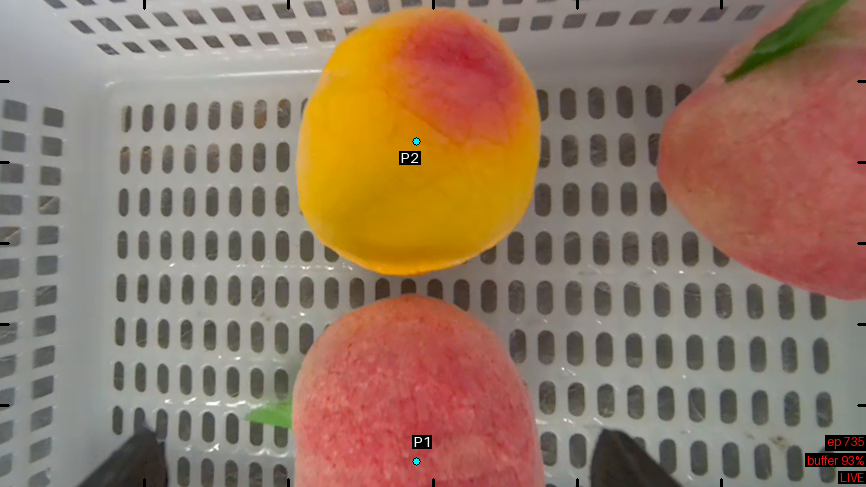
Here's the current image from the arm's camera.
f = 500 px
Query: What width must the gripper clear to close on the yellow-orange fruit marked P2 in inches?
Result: 2.4
